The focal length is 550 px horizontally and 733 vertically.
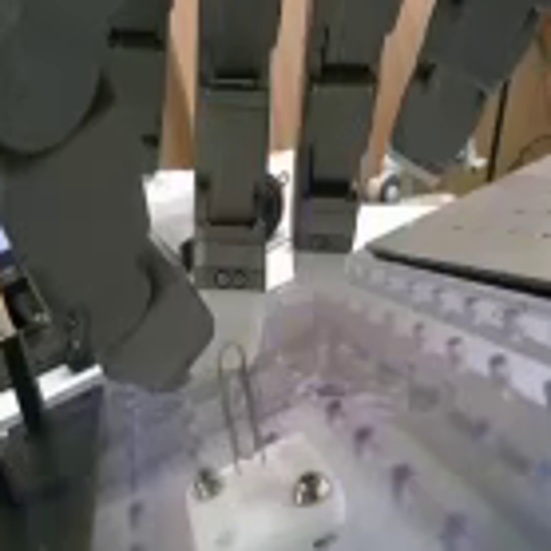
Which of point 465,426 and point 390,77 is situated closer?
point 465,426

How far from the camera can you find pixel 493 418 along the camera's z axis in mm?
160

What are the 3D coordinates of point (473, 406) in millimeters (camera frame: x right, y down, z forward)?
(59, 30, 169)

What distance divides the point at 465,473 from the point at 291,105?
257.7cm

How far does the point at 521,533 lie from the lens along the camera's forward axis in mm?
120

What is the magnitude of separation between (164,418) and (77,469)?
0.045 metres

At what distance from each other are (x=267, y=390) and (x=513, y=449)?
110 mm

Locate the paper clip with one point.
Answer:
[231, 402]

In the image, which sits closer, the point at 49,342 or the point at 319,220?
the point at 319,220

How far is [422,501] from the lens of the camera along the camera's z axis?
0.456 ft

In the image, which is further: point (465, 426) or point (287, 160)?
point (287, 160)

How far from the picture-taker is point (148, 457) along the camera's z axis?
21.5 cm

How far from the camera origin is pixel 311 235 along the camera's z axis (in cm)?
16.7

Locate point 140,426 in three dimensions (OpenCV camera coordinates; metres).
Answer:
(-0.063, 0.053, 0.247)

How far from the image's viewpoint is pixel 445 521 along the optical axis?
0.130 meters

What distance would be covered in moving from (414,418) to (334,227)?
0.171 ft

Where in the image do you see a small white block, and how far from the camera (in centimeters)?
(259, 505), 14.7 centimeters

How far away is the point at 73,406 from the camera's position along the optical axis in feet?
0.945

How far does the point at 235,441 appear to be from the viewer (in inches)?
7.80
